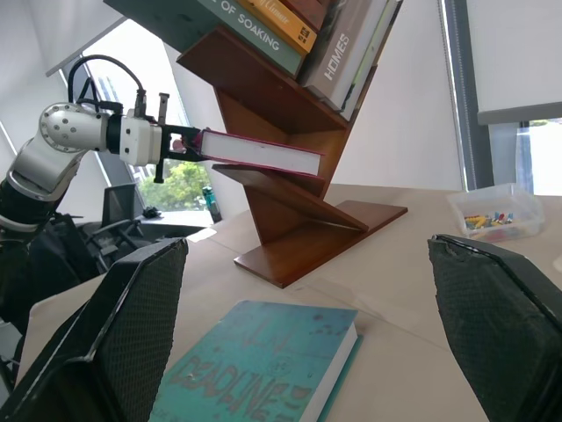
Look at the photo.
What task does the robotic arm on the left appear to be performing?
The robotic arm appears to be placing a book on the wooden shelf or removing it from there.
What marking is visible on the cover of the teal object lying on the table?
Large, dark lettering is visible on its cover.
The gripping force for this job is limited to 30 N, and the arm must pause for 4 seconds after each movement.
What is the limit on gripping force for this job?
The gripping force is limited to 30 N.
At what distance from the camera does the pink book at (258, 152) appear? Roughly is fine.
The depth is 17 in.
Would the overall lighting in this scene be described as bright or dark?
Bright.
